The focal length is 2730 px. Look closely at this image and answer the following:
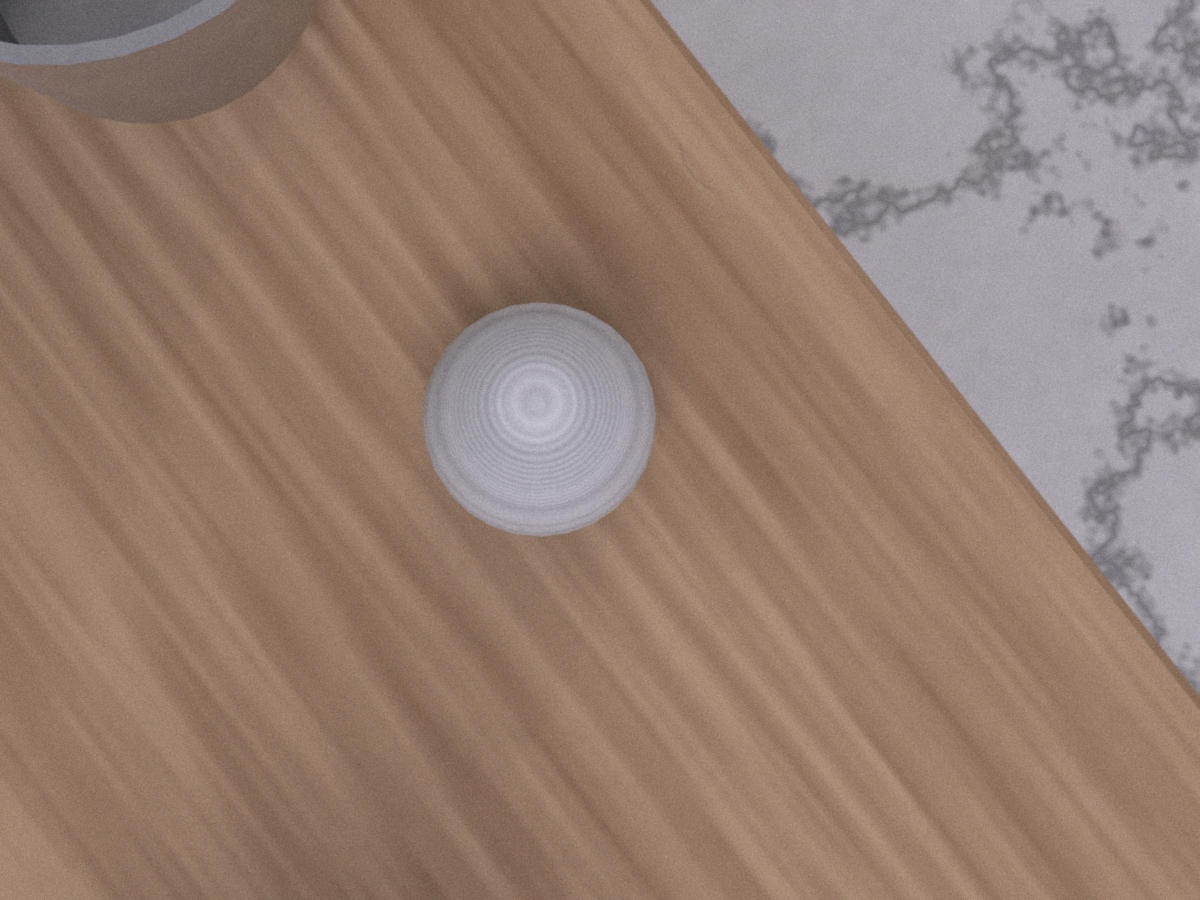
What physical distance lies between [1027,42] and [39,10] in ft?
3.051

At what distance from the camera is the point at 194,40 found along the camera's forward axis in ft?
1.362

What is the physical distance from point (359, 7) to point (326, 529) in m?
0.096

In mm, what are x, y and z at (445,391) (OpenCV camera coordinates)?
(-26, -10, 454)

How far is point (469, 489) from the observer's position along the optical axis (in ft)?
1.492

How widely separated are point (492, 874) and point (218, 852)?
4.8 centimetres

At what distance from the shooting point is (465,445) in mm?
451

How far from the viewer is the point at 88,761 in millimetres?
478

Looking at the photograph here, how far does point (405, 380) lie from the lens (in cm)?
48.7

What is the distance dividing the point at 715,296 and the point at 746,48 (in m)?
0.888

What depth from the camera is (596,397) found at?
44.9 cm

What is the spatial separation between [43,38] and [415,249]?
0.077m

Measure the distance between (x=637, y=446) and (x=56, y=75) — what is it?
4.44 inches

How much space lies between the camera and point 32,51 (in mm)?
405

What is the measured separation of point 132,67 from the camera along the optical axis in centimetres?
41.8

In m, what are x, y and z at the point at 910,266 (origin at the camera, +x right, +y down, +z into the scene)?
(0.153, -0.090, 1.344)

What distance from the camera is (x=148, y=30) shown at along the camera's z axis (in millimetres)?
405

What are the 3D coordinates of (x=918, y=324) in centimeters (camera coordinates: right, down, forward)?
(15.6, -6.2, 134.0)
